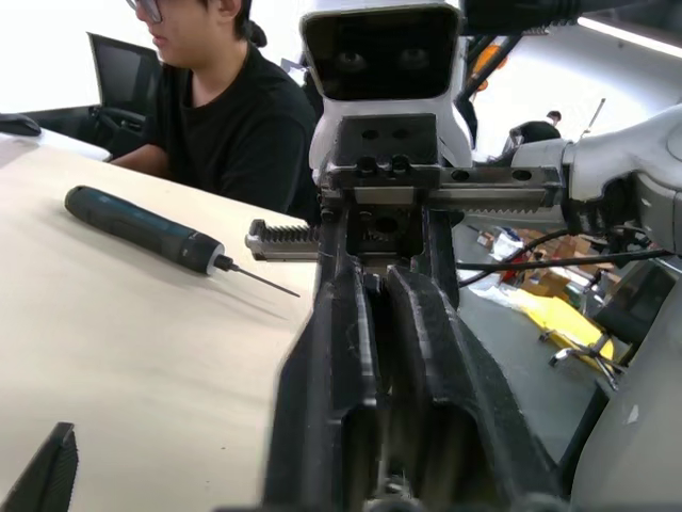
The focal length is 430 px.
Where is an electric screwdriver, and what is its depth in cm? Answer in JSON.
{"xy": [140, 228], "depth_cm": 43.7}
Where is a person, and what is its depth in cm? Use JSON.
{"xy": [230, 111], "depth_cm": 85.3}
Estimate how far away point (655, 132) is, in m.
0.240
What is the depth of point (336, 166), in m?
0.132
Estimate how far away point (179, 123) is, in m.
0.971
